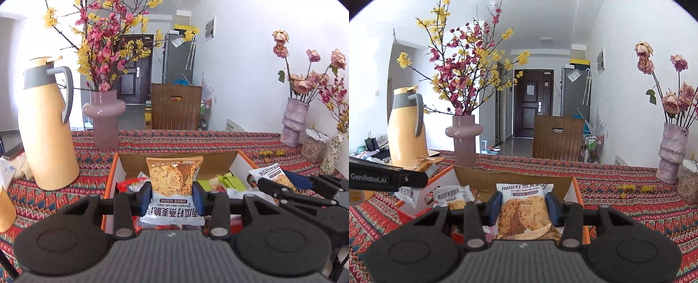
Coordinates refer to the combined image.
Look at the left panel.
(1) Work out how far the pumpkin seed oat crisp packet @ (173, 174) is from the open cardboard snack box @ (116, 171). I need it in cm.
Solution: 21.5 centimeters
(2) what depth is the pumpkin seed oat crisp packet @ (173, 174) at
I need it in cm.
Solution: 15.2 centimeters
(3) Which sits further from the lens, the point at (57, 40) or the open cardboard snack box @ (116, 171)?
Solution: The point at (57, 40)
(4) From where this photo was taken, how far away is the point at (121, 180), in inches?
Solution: 13.6 inches
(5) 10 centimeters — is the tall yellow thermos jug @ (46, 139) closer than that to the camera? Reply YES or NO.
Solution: NO
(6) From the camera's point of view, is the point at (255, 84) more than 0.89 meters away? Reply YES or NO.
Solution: YES
